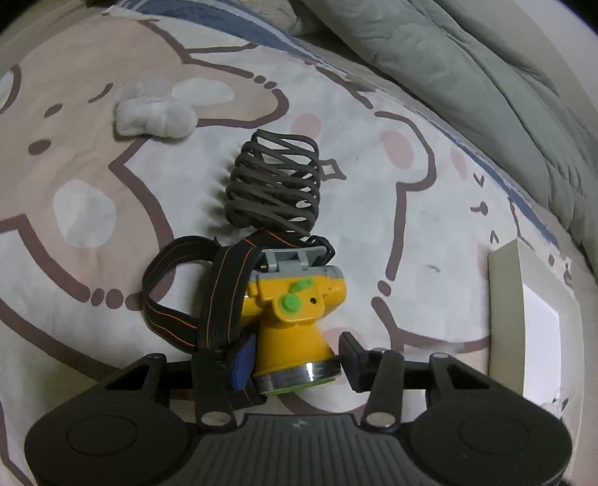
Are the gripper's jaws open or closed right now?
They are open.
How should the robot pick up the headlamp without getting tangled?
Grip it firmly by its solid body and keep the loose elastic strap clear of the jaws.
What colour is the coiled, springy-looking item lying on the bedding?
The coiled item is dark grey-brown.
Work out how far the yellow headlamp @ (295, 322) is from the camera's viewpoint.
approx. 12.9 cm
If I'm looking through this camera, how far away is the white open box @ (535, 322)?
approx. 29.6 cm
